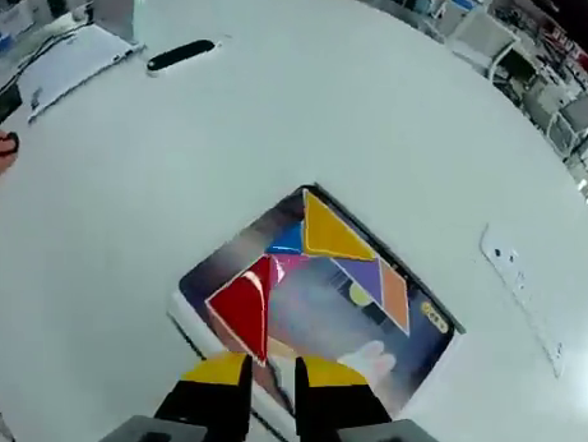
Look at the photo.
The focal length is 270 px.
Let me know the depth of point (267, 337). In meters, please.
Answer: 0.18 m, roughly.
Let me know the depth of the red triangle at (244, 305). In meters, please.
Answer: 0.19 m, roughly.
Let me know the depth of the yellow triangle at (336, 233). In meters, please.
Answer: 0.23 m, roughly.
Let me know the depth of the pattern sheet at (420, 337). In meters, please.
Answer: 0.19 m, roughly.
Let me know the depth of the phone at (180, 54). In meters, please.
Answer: 0.35 m, roughly.
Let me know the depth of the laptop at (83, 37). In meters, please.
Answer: 0.39 m, roughly.
